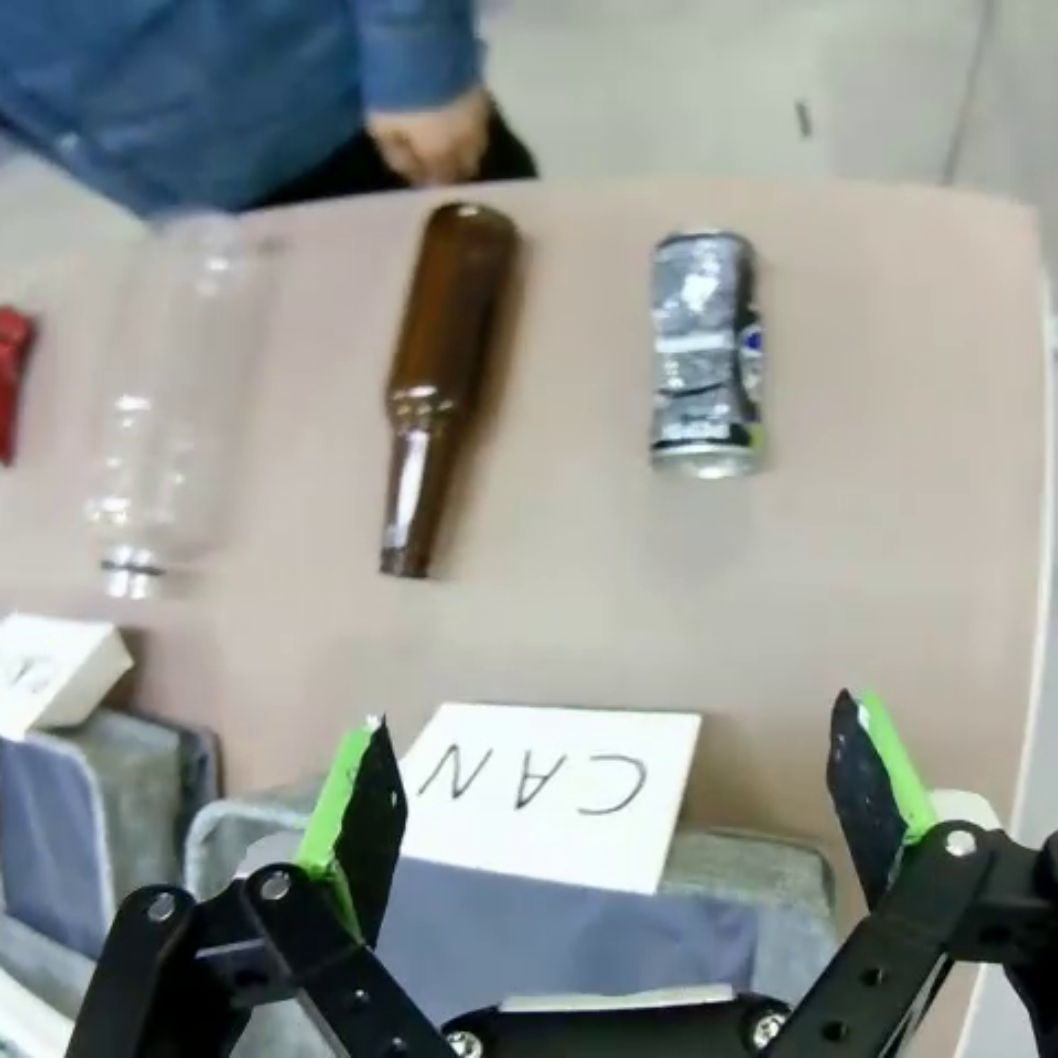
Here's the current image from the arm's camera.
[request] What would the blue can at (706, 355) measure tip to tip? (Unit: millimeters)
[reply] I'd say 117 mm.
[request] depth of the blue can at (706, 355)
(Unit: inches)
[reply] 13.7 in or so.
